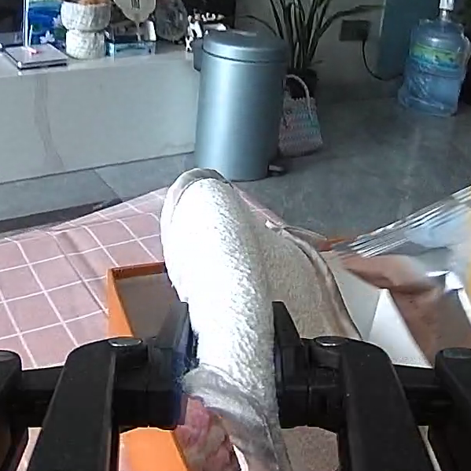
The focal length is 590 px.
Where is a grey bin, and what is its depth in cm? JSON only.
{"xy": [241, 65], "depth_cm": 155.9}
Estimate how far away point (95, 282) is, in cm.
49.8
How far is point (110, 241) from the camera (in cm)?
56.0
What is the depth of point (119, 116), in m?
1.643
